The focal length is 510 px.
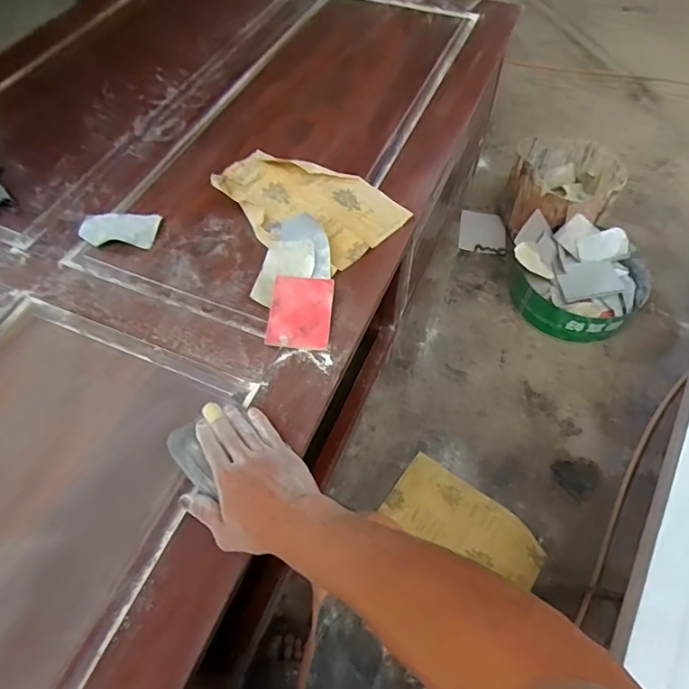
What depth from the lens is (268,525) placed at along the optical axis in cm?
43.0

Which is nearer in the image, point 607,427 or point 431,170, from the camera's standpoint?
point 431,170

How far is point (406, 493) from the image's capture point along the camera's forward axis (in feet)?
3.00

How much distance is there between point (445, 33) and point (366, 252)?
0.58 meters

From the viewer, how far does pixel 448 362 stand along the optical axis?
41.78 inches

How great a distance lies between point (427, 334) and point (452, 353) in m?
0.07

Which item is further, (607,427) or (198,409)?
(607,427)

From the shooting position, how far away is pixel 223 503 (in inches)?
18.27

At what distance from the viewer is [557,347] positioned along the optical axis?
107.6 centimetres

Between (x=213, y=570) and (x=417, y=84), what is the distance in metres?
0.83

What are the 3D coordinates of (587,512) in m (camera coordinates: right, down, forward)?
(0.428, 0.296, 0.893)

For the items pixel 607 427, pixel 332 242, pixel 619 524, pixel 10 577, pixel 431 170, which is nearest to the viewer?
pixel 10 577

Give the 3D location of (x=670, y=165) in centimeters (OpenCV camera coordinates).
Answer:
(89.1, -48.9, 139.4)

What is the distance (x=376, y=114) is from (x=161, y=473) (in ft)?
2.17

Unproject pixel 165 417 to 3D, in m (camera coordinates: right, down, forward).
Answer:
(-0.197, 0.080, 0.557)

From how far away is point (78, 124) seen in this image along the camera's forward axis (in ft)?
2.67

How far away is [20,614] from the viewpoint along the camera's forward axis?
44.6cm

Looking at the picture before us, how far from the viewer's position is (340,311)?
2.066ft

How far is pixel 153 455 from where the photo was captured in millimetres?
530

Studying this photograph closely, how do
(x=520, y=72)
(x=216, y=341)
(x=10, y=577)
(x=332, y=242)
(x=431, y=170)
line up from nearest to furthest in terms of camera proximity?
(x=10, y=577) < (x=216, y=341) < (x=332, y=242) < (x=431, y=170) < (x=520, y=72)

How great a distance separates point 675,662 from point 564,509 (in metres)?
0.34

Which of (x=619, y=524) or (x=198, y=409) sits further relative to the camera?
(x=619, y=524)

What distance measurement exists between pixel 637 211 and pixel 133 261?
1200mm
